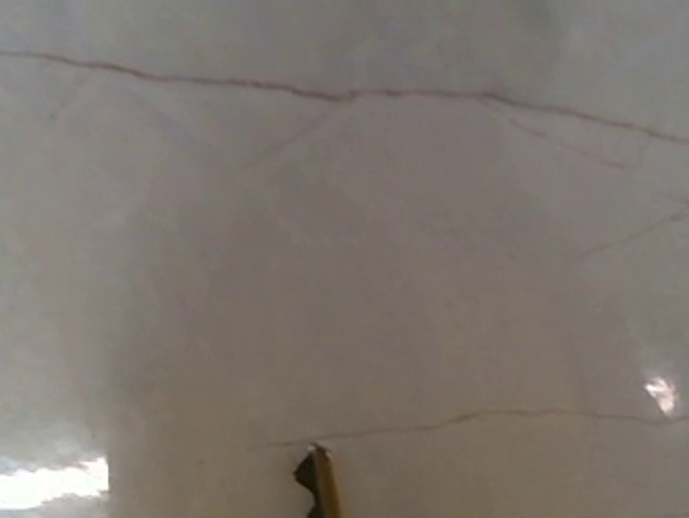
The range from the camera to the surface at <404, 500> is 8.4 cm.
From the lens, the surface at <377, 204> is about 7.5 cm away.
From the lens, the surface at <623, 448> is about 8.2 cm away.
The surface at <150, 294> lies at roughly 7.8 cm from the camera.
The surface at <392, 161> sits 7.4 cm from the camera.
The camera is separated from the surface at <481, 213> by 7.5 cm.
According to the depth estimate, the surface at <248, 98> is 7.3 cm from the camera.
